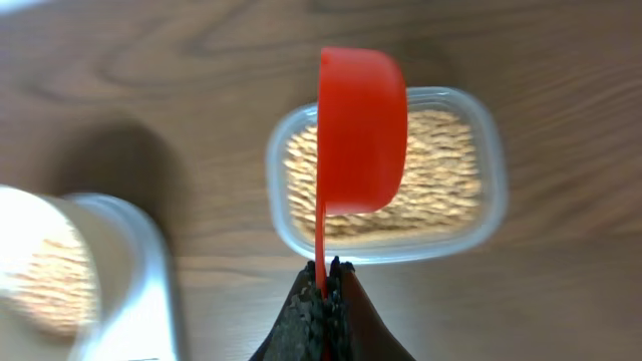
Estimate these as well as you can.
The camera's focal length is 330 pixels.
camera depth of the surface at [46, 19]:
36.3 centimetres
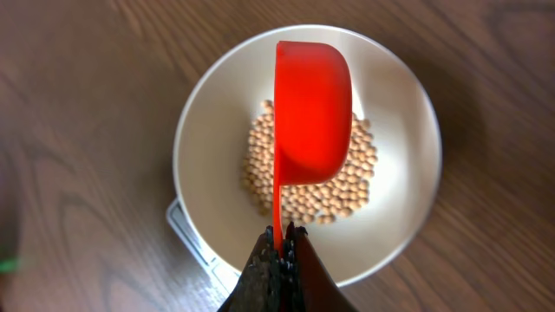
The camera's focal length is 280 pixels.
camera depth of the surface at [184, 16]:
33.7 centimetres
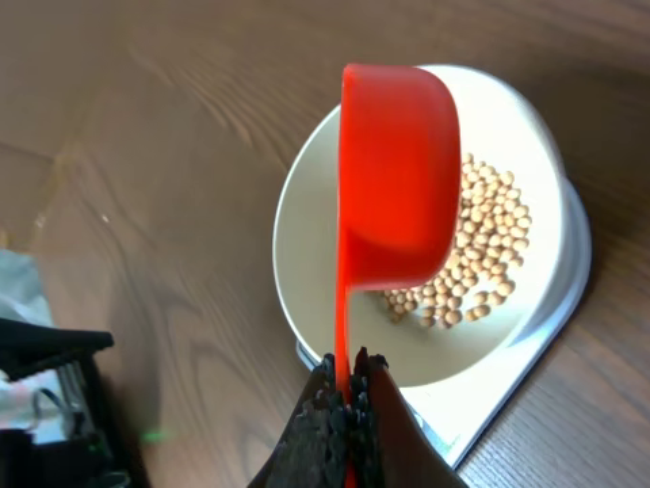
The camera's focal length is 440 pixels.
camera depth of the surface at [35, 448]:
31.2 centimetres
